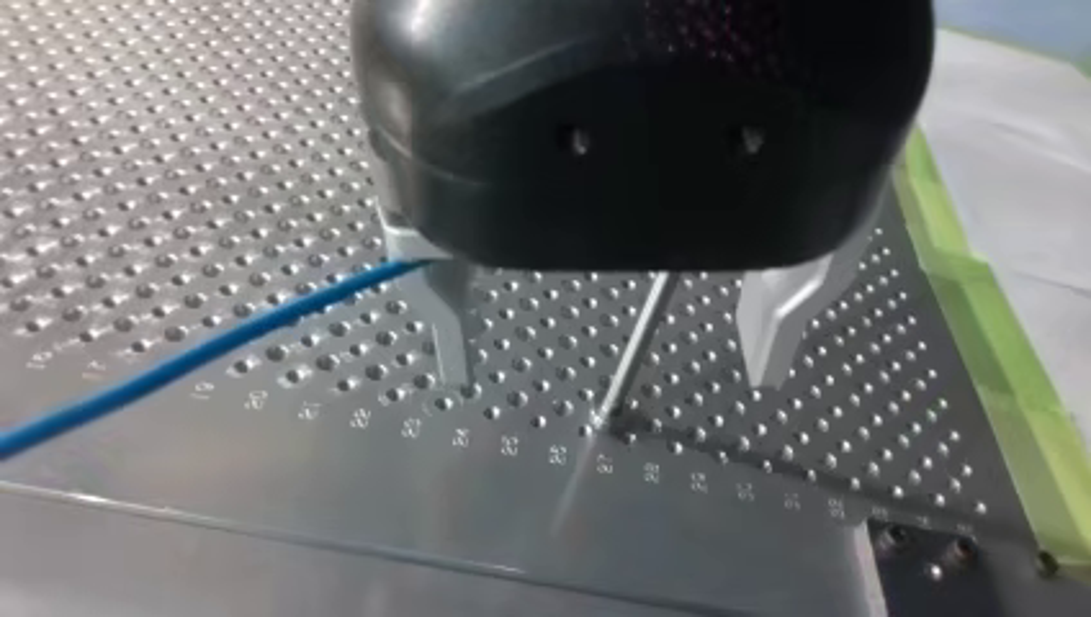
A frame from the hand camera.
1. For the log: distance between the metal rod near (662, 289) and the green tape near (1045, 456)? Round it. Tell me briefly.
Approximately 23cm.
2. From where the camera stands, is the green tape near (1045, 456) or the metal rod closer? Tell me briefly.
The metal rod, I think.
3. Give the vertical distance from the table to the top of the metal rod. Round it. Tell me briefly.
It reaches 8cm.
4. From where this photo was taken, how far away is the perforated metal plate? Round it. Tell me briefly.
About 38cm from the camera.
